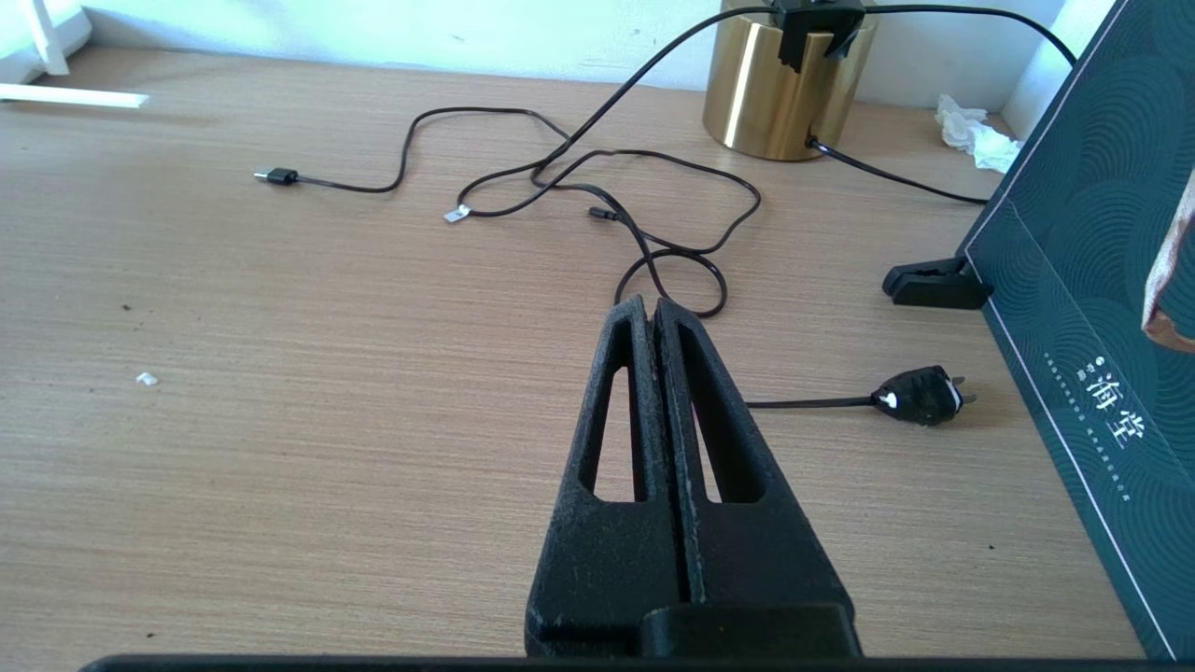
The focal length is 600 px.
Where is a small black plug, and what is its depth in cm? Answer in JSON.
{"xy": [919, 398], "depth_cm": 31.9}
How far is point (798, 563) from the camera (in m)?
0.070
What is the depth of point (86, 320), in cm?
34.6
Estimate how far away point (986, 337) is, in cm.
37.4
